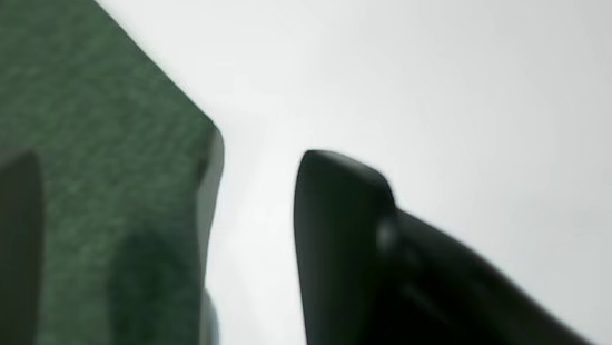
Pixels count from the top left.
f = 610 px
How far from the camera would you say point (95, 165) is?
19.4 centimeters from the camera.
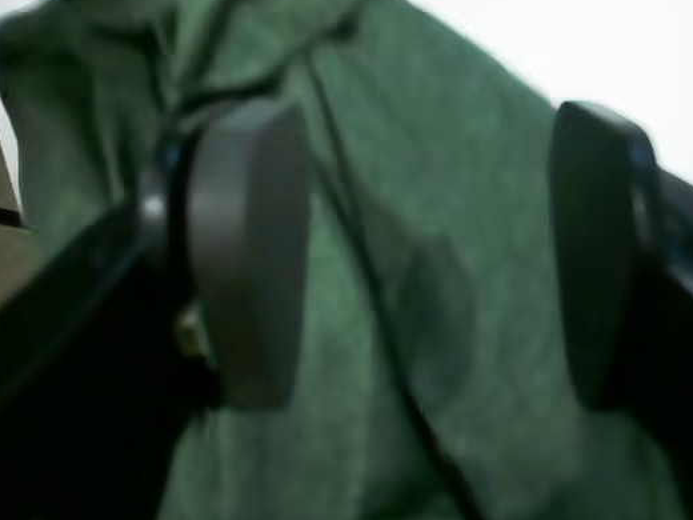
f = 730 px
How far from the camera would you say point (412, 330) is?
21.0 centimeters from the camera.
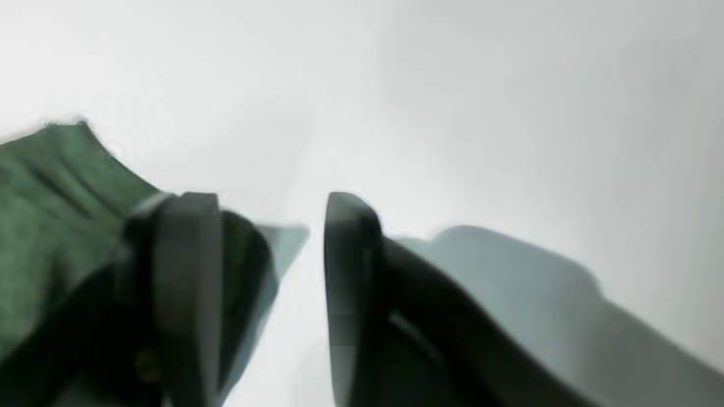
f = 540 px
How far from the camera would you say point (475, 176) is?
17.4 centimeters from the camera.
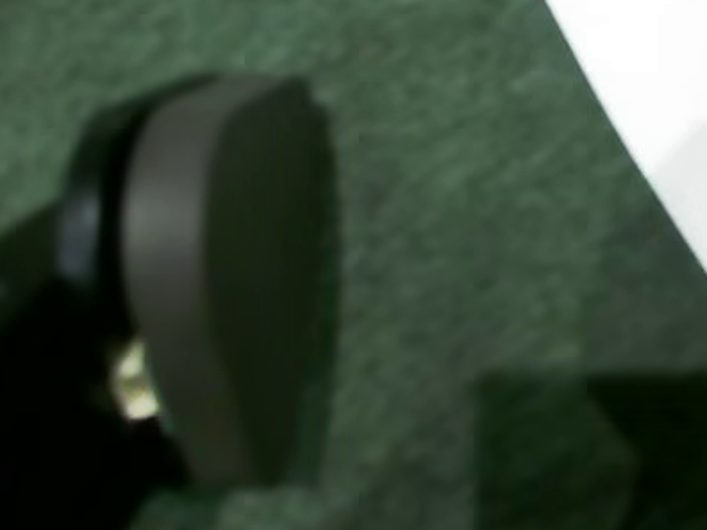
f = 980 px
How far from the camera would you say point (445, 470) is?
12.3 centimeters from the camera.
